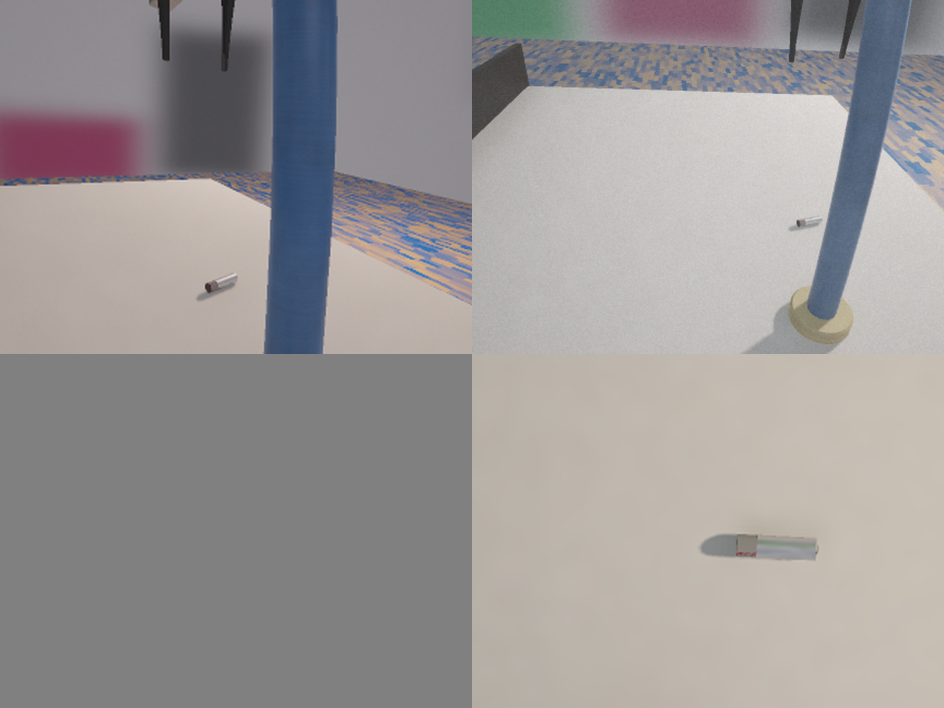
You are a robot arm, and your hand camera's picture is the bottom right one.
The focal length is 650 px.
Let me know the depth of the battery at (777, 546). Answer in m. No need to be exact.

0.40 m.

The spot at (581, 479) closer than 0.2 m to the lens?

No.

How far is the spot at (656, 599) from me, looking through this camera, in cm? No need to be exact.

43 cm.

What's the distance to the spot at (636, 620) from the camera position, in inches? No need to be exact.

17 in.

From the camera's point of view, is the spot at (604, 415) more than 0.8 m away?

No.

